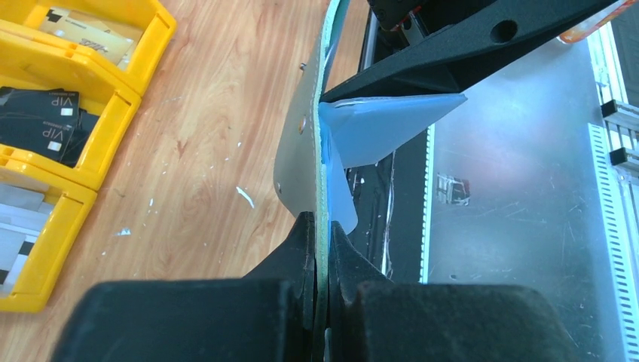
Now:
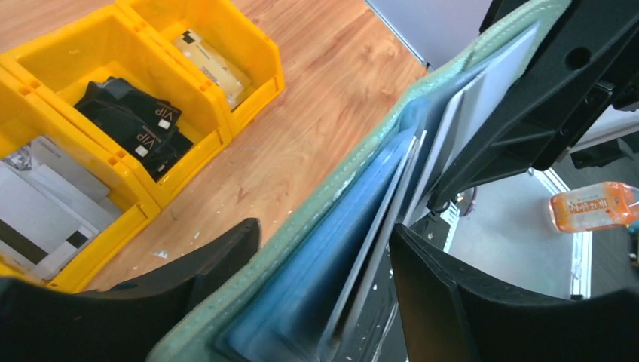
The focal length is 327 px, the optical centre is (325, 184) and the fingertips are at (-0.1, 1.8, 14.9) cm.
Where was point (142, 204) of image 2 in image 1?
[67, 192]
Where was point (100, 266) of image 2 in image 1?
[57, 263]
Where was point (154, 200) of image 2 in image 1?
[81, 185]
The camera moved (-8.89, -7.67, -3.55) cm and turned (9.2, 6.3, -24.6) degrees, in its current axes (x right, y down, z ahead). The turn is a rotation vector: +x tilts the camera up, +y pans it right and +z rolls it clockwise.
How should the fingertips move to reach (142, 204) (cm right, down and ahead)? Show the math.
In image 1: (67, 192)
Lens distortion: small
With the camera's turn undone = (67, 192) rotated by (-9.2, -6.3, 24.6) degrees = (18, 120)
Parallax in x = 18 - 142 = -124 px
Pixels from centre = 18 - 325 = -307 px
Depth = (focal length · move right - pixels from centre · move ahead) / parallax = (327 · (-8.89) - (-307) · (-3.55)) / (-124) = (-2907.03 - 1089.85) / (-124) = -3996.88 / (-124) = 32.2 cm
Right of the camera ≈ -18.2 cm
Down from the camera ≈ 2.0 cm
Offset = (right, down, depth) - fingertips = (-18.2, 2.0, 32.2) - (-0.1, 1.8, 14.9) = (-18.1, 0.2, 17.3) cm
Between the fingers? no
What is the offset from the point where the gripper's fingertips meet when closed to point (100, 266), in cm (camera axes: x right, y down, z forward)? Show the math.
In image 1: (57, 263)
Lens distortion: small
With the camera's turn undone = (57, 263) rotated by (-9.2, -6.3, 24.6) degrees = (-39, 185)
Parallax in x = -39 - 100 = -139 px
Pixels from centre = -39 - 325 = -364 px
Depth = (focal length · move right - pixels from centre · move ahead) / parallax = (327 · (-8.89) - (-364) · (-3.55)) / (-139) = (-2907.03 - 1292.2) / (-139) = -4199.23 / (-139) = 30.2 cm
Right of the camera ≈ -21.1 cm
Down from the camera ≈ 7.7 cm
Offset = (right, down, depth) - fingertips = (-21.1, 7.7, 30.2) - (-0.1, 1.8, 14.9) = (-21.0, 5.9, 15.3) cm
Between the fingers? no
